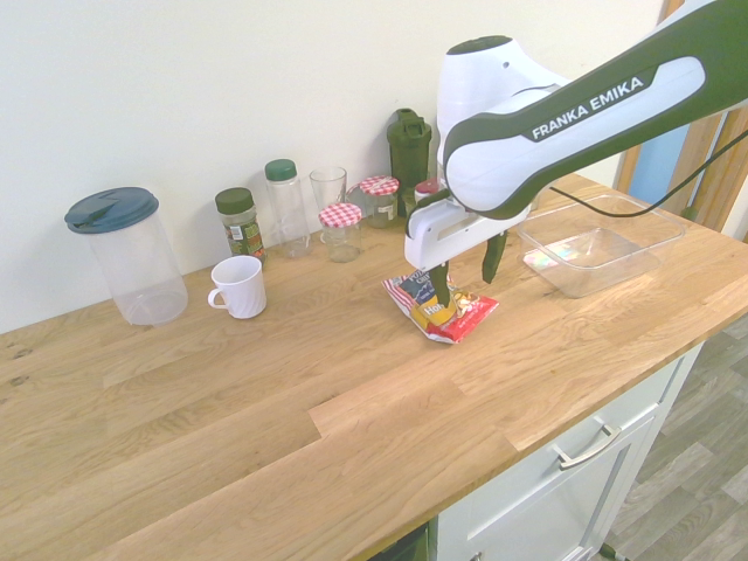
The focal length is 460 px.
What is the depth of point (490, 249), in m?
0.683
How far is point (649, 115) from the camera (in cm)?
31.3
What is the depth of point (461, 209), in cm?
57.6
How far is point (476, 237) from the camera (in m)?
0.622
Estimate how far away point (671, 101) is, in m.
0.302
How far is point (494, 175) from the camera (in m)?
0.400
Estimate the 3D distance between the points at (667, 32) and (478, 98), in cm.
20.4
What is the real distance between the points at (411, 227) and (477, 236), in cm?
10.9
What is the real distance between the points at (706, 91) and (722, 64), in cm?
1.6
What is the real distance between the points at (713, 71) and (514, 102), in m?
0.172
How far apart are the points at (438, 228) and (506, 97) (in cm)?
16.6
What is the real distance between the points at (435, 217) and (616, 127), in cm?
25.2
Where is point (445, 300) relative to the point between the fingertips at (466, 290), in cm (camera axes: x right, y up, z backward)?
-3.7, -1.5, 3.2
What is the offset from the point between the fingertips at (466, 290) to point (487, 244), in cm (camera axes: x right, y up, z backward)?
2.6, 6.8, 2.5
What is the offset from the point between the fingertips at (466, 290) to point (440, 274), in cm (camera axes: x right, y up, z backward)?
-5.1, 2.4, 7.1
